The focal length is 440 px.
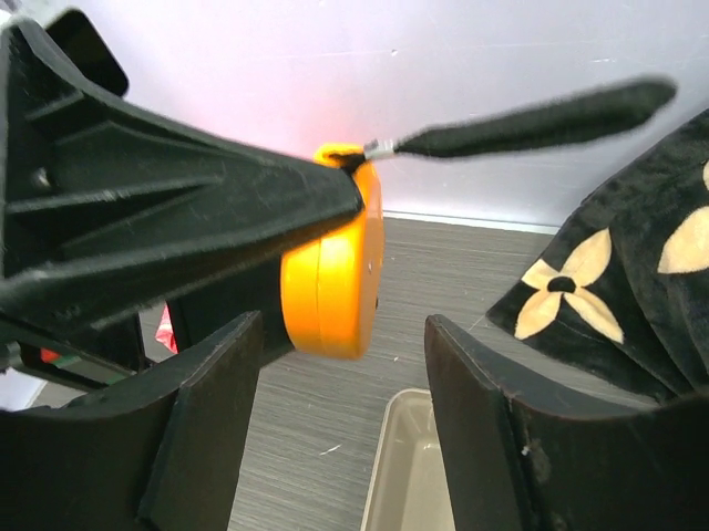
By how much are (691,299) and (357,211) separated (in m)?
0.39

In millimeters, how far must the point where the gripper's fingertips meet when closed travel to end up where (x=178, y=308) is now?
67

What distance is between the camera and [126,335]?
0.433 feet

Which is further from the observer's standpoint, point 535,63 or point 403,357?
point 403,357

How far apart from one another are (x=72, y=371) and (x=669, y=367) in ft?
1.58

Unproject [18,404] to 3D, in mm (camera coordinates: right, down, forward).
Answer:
(-454, 184, 591)

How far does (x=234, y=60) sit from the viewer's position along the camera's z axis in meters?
0.53

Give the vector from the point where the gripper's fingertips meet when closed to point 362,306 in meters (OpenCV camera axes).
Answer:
(0.006, -0.008, -0.032)

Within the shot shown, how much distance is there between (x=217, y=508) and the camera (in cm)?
10.1

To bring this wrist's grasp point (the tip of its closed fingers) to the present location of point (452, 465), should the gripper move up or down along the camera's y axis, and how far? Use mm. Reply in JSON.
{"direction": "down", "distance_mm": 31}

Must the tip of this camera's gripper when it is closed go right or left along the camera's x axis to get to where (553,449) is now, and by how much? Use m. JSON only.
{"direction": "right", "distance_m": 0.028}

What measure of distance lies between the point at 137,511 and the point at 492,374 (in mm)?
69

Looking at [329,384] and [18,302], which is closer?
[18,302]

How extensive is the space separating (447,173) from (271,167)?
0.49 metres

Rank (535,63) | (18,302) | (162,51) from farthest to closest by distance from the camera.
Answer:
1. (162,51)
2. (535,63)
3. (18,302)

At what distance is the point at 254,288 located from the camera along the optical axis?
0.17 metres

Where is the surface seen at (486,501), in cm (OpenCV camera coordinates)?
(2.6, 4.4, 8.2)

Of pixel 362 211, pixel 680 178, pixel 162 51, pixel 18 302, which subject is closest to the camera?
pixel 18 302

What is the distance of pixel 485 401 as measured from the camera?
0.08m

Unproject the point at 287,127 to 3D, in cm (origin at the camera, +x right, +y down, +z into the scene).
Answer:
(-8.2, -19.3, 58.7)

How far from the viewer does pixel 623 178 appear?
1.404 ft

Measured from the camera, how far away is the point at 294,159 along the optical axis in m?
0.11

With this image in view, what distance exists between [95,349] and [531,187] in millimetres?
530

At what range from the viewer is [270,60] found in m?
0.51

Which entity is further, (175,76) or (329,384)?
(175,76)

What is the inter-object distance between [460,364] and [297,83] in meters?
0.50

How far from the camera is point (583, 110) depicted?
6.2 cm
